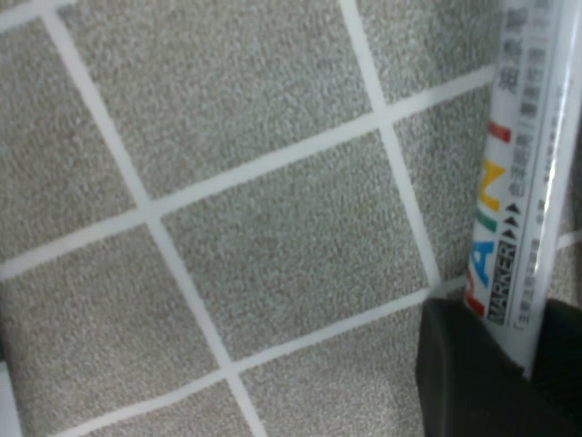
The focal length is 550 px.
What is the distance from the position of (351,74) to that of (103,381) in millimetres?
79

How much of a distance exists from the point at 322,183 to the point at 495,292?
0.124 feet

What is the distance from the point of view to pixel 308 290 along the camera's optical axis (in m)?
0.113

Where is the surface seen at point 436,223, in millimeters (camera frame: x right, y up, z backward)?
(30, 0, -111)

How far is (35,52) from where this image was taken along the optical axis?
94mm

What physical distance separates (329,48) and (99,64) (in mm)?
40

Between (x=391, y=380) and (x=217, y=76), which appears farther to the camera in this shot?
(x=391, y=380)

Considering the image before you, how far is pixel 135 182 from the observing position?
0.103 meters

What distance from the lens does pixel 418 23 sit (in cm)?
9.9

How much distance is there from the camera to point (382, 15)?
9.8cm

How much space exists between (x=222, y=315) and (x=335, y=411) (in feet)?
0.113

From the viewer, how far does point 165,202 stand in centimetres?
10.4

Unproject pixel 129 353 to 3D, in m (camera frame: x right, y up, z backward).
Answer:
(-0.032, -0.026, -0.114)

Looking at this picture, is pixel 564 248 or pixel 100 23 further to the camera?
pixel 564 248

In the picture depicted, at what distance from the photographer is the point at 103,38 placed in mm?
95

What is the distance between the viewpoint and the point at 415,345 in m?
0.119

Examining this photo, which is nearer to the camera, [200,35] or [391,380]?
[200,35]

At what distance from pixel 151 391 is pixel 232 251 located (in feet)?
0.116

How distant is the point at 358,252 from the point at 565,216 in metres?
0.043

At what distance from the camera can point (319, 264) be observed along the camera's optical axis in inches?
4.38

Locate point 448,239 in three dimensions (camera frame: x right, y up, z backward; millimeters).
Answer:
(33, -3, -112)
